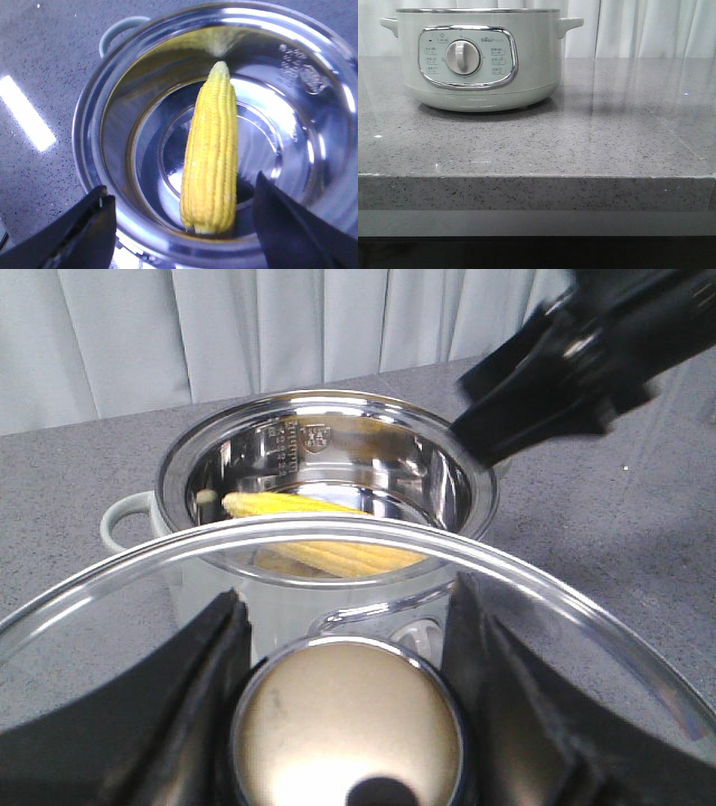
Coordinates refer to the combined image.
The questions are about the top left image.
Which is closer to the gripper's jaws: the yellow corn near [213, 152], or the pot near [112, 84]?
the yellow corn
